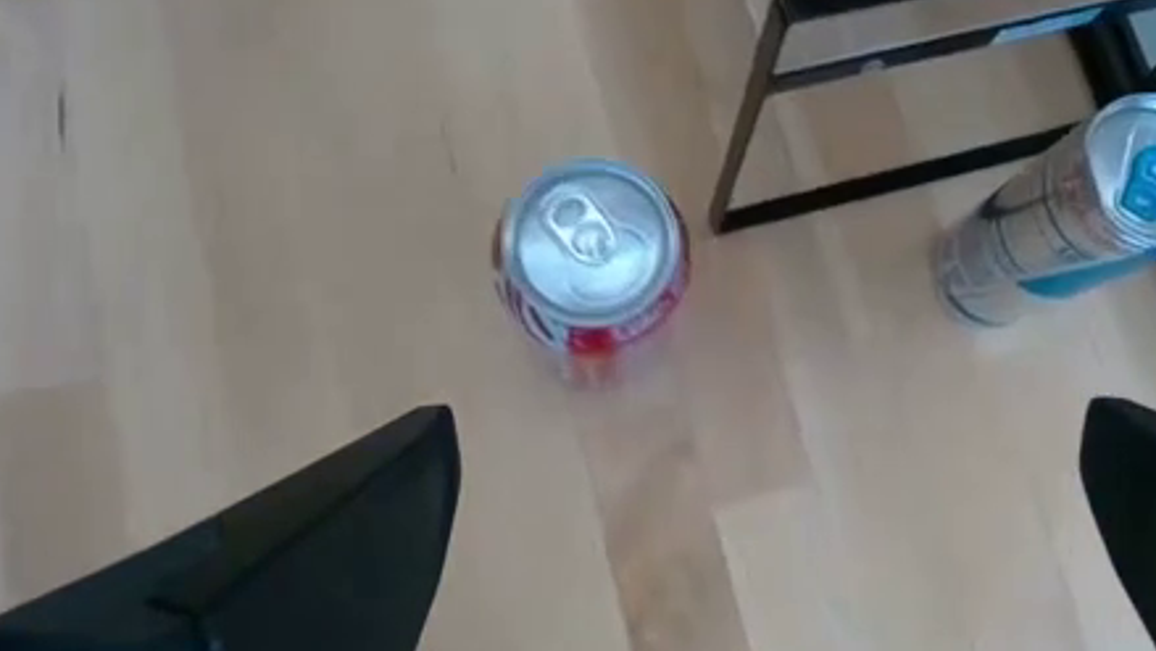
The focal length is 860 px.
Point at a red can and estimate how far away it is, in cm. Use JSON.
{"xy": [593, 259], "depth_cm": 26.5}
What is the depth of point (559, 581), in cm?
36.0
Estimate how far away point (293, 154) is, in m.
0.39
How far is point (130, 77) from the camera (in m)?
0.39
